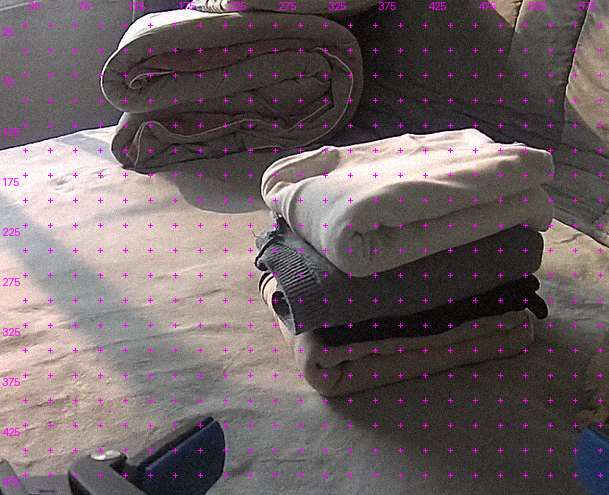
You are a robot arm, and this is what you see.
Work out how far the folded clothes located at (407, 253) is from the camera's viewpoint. 13.1 inches
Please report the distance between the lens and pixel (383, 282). 13.5 inches
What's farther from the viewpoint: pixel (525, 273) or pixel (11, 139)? pixel (11, 139)
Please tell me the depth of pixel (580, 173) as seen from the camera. 24.2 inches
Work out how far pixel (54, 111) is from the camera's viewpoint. 89.5 inches
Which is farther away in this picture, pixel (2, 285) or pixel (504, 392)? pixel (2, 285)
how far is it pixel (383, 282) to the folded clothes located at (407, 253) 1.0 inches
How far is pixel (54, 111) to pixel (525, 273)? 94.3 inches
